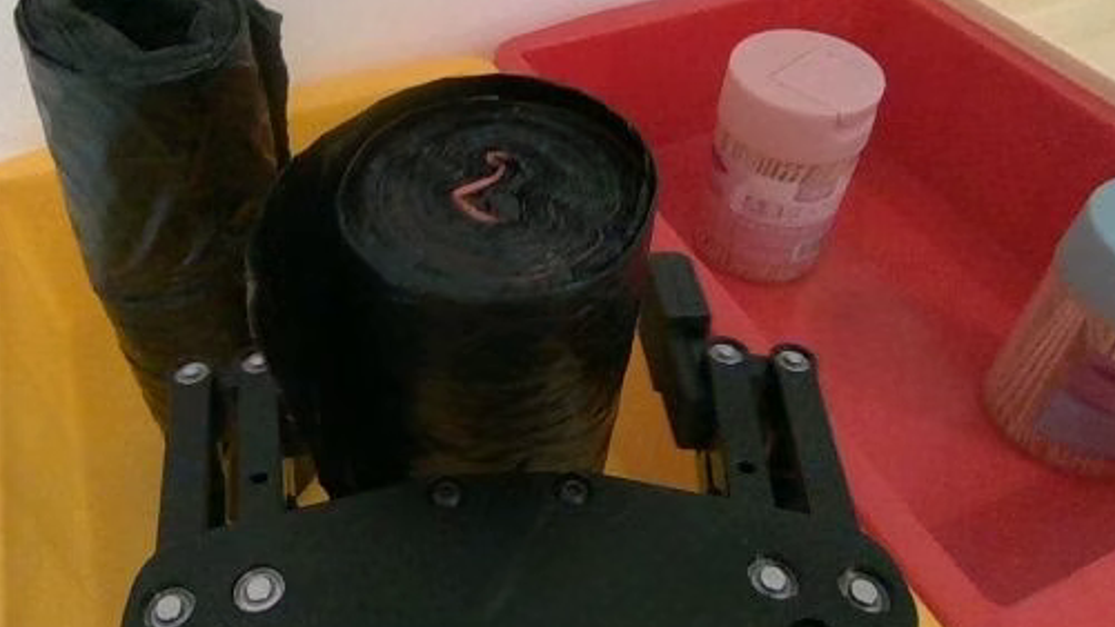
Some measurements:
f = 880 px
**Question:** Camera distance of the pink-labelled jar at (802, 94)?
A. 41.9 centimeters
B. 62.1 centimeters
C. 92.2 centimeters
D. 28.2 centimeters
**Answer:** D

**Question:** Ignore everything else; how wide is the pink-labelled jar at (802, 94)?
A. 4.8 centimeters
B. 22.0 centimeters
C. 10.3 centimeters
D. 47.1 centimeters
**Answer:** A

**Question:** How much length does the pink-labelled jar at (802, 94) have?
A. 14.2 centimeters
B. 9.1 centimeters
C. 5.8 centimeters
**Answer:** B

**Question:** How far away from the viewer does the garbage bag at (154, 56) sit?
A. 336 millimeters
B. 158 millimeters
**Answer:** B

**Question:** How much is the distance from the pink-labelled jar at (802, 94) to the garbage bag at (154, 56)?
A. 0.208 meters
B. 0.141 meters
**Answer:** A

